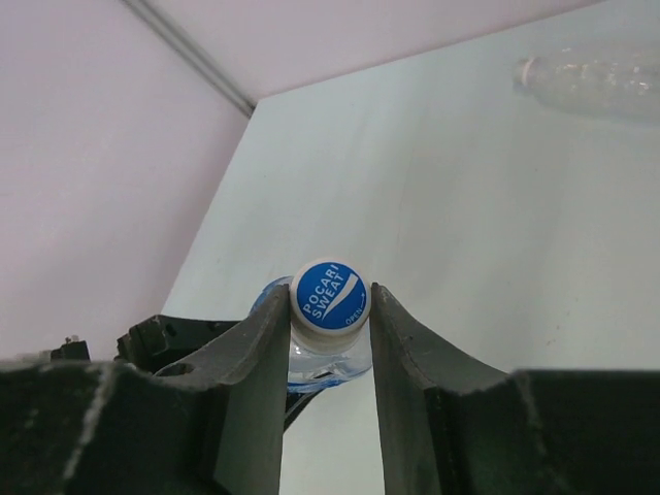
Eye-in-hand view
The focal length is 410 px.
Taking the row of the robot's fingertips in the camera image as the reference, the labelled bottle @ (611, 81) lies above it.
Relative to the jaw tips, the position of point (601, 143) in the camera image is higher.
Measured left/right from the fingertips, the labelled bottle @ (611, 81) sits 29.3cm right.
